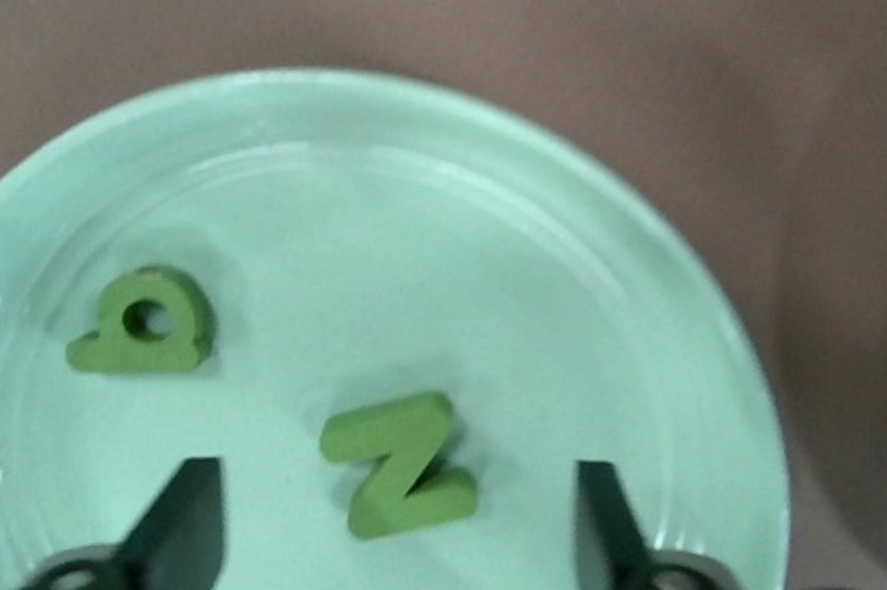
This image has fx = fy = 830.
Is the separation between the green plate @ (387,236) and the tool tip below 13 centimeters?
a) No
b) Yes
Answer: b
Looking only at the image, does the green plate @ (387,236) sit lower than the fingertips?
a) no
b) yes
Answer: a
